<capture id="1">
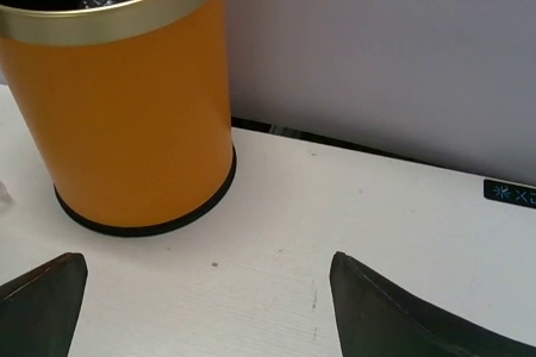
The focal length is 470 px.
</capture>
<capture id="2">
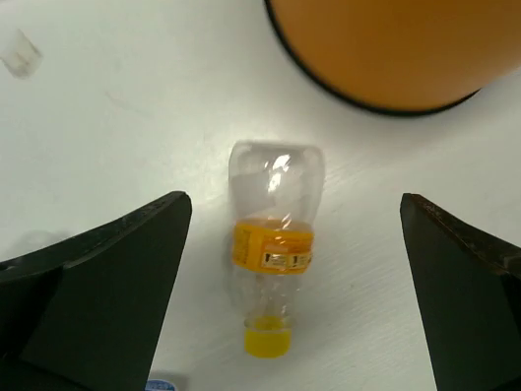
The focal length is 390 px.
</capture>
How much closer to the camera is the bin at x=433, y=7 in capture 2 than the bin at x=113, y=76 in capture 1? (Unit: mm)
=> 199 mm.
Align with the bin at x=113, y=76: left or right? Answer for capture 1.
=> Left.
